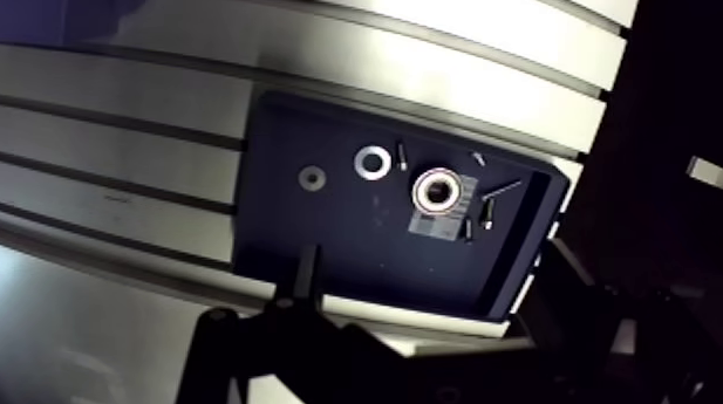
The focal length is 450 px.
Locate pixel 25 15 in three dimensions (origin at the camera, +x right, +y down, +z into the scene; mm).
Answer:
(-185, -103, 181)

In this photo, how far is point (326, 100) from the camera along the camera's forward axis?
28.4cm

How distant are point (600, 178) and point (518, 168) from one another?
1.254 m

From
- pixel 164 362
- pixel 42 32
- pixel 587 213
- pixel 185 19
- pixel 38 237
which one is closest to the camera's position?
pixel 42 32

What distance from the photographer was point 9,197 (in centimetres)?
30.1

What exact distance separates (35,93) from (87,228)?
0.118 meters

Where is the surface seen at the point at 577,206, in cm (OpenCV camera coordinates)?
(72.3, 1.6, 138.8)

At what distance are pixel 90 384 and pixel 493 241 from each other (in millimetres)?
416

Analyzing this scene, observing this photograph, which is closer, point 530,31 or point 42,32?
point 42,32

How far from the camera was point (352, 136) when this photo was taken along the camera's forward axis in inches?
11.33

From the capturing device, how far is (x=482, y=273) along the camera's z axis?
1.102 ft

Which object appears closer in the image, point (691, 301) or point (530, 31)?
point (530, 31)

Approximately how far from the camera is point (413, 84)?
0.280m

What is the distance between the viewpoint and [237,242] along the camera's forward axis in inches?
11.56

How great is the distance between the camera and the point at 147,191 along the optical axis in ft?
1.009

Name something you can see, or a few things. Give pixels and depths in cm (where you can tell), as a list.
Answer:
- bearing (436, 190): 30.3 cm
- dark shallow tray (328, 247)

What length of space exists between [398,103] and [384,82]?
1.9 centimetres

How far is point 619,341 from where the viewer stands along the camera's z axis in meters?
0.111
